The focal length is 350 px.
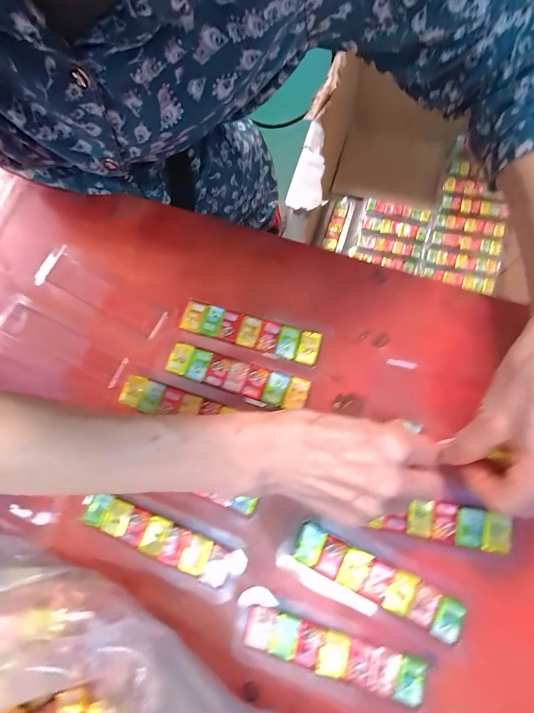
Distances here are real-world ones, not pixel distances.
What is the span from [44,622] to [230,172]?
417 millimetres

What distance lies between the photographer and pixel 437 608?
0.240 metres

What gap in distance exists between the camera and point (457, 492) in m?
0.252

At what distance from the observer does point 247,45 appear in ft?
0.692

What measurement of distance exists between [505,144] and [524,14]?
67 mm

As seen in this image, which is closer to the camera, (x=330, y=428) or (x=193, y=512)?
(x=330, y=428)

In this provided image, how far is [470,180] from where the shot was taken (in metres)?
0.668

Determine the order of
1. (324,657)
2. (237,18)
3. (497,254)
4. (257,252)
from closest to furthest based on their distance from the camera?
(237,18), (324,657), (257,252), (497,254)

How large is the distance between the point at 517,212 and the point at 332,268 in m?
0.133

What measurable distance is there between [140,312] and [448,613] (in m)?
0.329

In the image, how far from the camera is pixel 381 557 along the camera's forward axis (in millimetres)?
249

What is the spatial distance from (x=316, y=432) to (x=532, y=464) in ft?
0.382

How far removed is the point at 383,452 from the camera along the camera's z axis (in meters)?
0.197

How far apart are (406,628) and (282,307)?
0.251m

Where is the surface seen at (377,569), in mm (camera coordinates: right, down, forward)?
(78, 151, 247)

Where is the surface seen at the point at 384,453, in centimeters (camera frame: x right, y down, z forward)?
(6.6, 5.4, 19.6)

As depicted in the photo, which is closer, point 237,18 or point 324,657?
point 237,18

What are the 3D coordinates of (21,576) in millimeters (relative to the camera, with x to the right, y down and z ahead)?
(-183, 164, 261)

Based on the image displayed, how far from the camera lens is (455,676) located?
0.237 metres

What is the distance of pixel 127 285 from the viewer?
1.073 ft

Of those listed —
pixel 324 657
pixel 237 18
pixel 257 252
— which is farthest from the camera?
pixel 257 252

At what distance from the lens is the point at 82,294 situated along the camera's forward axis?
0.326 m

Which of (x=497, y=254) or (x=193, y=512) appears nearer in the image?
(x=193, y=512)
